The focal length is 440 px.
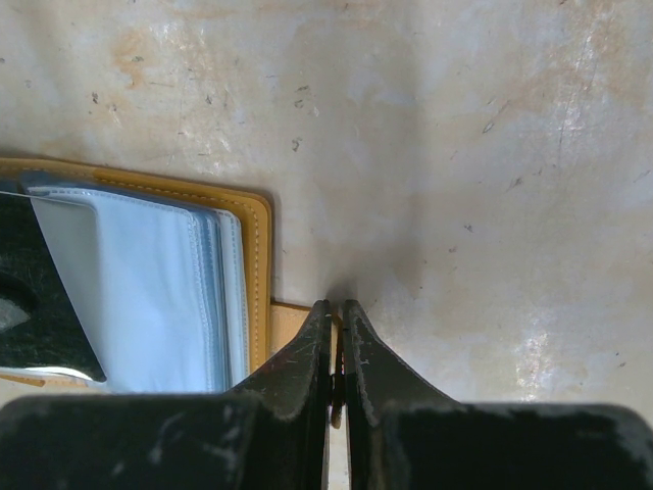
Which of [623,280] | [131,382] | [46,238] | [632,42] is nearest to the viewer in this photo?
[632,42]

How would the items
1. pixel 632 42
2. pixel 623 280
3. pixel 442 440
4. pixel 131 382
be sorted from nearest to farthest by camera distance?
pixel 442 440
pixel 632 42
pixel 623 280
pixel 131 382

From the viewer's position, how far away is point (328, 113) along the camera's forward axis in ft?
0.390

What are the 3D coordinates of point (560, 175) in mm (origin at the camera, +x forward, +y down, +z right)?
(113, -19, 62)

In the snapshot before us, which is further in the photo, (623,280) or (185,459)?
(623,280)

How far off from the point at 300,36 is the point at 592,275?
10.5 cm

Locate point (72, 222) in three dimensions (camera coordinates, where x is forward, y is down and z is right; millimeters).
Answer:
(143, -7, -79)

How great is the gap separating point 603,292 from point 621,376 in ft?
0.118

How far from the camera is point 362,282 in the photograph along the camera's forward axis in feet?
0.471

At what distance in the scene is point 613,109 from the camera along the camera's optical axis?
10.3 centimetres

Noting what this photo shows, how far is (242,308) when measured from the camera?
14.8 cm

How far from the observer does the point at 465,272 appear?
13.4cm

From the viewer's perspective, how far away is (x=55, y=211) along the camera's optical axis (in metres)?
0.142

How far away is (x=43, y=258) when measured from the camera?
0.152 metres

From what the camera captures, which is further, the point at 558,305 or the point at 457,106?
the point at 558,305

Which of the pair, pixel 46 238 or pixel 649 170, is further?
pixel 46 238

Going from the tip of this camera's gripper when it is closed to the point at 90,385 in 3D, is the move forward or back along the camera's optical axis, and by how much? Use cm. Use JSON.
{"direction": "forward", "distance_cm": 4.0}

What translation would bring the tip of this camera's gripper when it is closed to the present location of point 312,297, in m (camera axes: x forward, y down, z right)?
(0.002, -0.004, -0.009)

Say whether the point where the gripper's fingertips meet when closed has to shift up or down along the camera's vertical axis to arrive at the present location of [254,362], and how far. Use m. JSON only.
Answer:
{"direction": "down", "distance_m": 0.021}

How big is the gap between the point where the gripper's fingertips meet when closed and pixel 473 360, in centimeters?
5.0

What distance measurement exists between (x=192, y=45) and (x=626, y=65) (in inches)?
4.23

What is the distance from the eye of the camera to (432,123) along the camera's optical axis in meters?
0.114

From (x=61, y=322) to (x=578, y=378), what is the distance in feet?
0.604

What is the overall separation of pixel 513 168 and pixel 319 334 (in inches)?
2.63

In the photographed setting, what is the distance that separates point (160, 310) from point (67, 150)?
0.192 feet

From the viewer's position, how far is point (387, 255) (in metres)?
0.137

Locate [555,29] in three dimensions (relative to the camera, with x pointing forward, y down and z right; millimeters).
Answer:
(97, -49, 52)
